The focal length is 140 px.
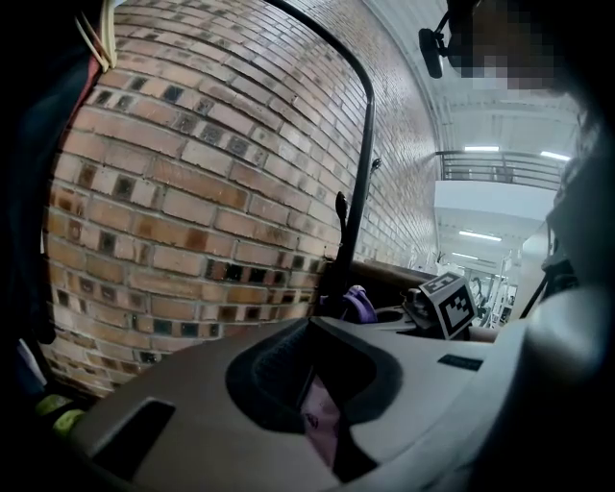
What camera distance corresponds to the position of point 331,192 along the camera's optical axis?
517 mm

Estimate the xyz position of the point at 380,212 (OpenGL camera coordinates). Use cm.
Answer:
(41.7, 19.2, -79.2)

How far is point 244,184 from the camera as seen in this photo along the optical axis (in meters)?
0.330

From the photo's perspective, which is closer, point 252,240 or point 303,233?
point 252,240

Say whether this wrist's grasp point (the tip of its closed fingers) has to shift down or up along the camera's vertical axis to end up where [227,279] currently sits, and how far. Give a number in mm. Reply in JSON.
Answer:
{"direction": "down", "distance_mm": 34}

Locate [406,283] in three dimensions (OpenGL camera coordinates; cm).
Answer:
(22.3, -8.7, -28.8)

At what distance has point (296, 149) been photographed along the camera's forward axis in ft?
1.306

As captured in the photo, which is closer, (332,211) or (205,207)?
(205,207)

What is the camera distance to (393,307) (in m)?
0.237

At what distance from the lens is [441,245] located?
3.832 meters

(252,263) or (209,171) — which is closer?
(209,171)

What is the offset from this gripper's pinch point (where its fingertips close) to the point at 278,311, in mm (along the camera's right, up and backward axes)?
(-112, -171, -351)

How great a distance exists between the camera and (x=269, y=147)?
34.8 centimetres

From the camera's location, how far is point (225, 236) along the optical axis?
12.81 inches

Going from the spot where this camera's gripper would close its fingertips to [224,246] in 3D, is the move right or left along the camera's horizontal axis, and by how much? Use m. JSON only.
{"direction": "left", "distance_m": 0.215}

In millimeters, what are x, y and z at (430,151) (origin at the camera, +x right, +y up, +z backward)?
(2253, 1758, -1950)

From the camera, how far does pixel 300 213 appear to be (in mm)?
449

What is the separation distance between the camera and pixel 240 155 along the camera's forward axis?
1.010 ft

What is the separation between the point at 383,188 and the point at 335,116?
19.71 inches

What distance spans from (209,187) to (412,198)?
1638 mm

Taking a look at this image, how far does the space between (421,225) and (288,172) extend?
2069mm

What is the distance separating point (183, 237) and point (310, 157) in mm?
432

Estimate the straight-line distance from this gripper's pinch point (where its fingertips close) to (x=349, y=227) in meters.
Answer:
0.167

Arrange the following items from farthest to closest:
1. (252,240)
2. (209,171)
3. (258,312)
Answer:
(258,312) > (252,240) > (209,171)

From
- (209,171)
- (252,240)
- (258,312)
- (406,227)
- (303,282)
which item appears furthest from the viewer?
(406,227)

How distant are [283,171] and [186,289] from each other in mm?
404

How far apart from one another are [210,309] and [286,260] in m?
0.258
